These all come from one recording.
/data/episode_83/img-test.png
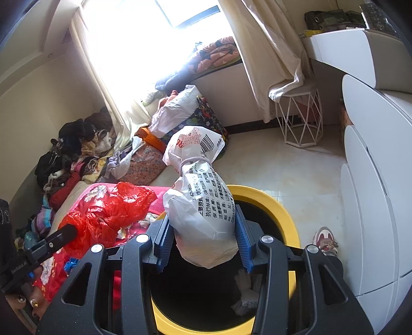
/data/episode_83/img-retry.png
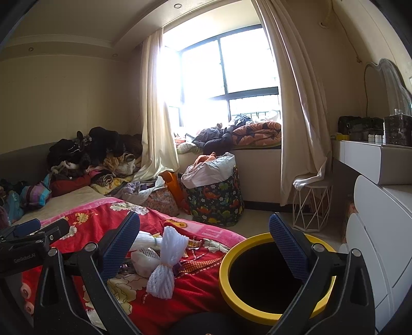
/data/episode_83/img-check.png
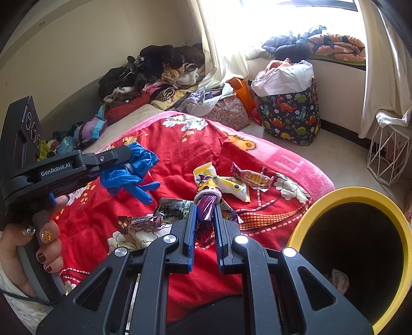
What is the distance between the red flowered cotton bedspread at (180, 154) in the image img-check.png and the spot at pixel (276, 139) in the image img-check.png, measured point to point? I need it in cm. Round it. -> 106
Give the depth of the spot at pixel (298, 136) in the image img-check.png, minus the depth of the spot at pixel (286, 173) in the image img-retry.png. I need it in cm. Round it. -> -18
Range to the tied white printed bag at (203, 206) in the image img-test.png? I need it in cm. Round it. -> 10
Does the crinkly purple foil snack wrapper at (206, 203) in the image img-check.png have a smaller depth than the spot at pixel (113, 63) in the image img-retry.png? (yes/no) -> Yes.
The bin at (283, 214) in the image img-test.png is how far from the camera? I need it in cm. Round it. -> 19
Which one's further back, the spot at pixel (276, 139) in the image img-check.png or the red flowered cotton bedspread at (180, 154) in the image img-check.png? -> spot at pixel (276, 139) in the image img-check.png
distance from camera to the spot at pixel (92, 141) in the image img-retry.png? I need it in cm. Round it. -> 151
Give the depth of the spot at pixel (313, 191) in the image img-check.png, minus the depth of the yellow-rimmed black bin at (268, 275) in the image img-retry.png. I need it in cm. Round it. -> -12
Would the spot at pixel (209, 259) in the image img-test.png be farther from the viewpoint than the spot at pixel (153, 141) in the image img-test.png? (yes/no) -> No.
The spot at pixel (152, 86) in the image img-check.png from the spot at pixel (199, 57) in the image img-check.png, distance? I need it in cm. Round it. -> 64
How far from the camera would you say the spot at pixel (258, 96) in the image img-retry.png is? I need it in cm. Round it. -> 201
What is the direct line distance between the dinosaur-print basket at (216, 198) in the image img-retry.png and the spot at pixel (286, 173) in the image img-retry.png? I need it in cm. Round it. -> 64
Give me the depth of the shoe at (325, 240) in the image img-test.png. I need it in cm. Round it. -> 46
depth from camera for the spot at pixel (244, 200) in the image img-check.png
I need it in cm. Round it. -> 26
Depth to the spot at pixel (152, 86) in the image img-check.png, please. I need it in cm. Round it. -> 149
